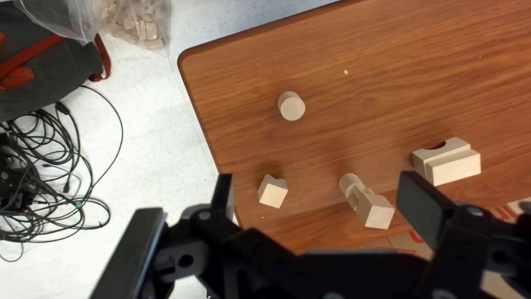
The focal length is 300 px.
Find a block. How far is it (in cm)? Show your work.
Location: (274, 187)
Edge pixels: (259, 186), (285, 195)
Size in the image = √((285 - 259)² + (195 - 186)²) = 28 px
Physical size ≈ 3.7 cm
Distance = focal length × physical size / size in the image = 300 × 3.7 / 28 = 39.6 cm
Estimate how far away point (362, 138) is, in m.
0.411
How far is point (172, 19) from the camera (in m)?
0.987
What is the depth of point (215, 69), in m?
0.352
